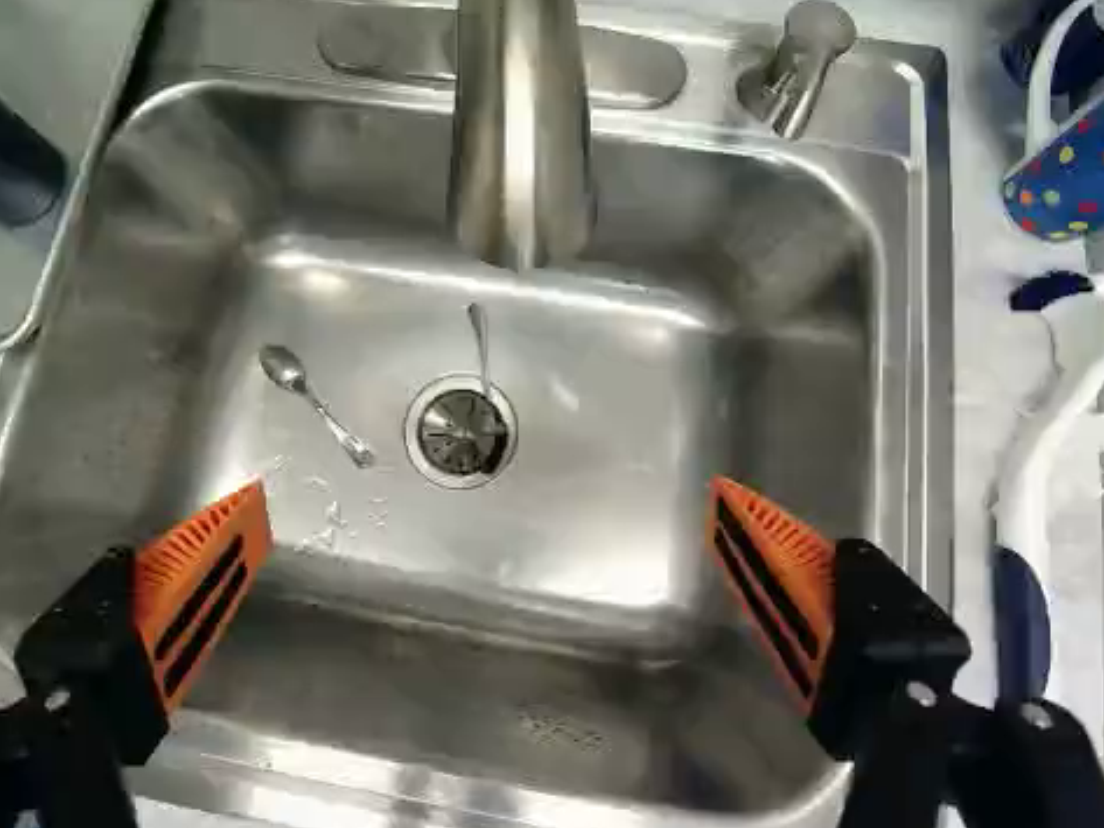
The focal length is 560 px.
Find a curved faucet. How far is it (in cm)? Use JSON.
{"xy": [521, 201], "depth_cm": 17.4}
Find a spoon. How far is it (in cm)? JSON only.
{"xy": [283, 367], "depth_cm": 56.6}
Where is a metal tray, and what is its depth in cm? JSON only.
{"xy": [38, 5], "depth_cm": 42.1}
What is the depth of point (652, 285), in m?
0.548
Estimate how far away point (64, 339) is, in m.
0.388
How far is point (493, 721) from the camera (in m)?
0.350
